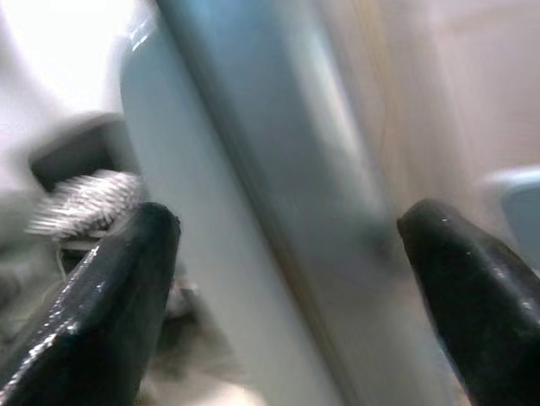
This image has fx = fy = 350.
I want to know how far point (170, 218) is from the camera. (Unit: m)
0.091

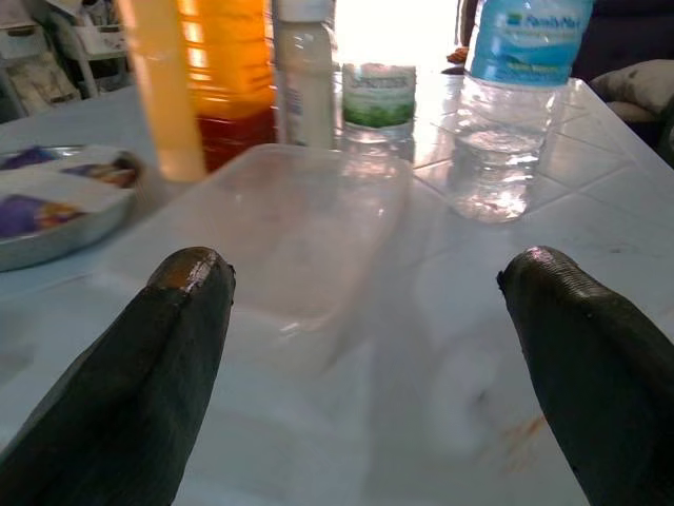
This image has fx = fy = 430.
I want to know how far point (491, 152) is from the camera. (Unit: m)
0.295

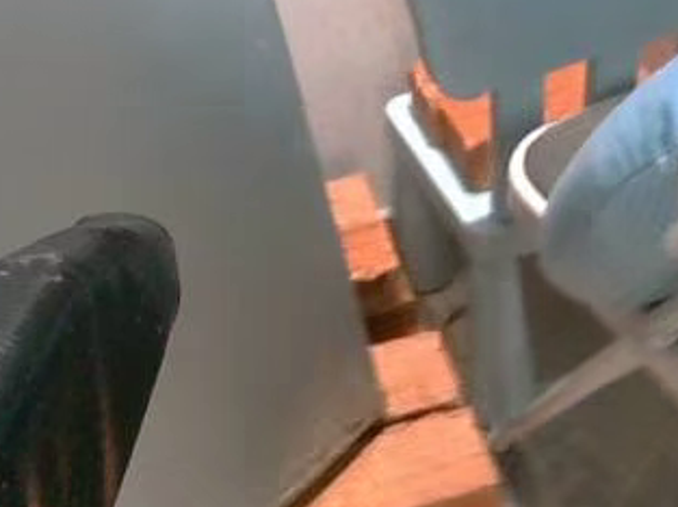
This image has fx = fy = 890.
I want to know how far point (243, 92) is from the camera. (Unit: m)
0.536

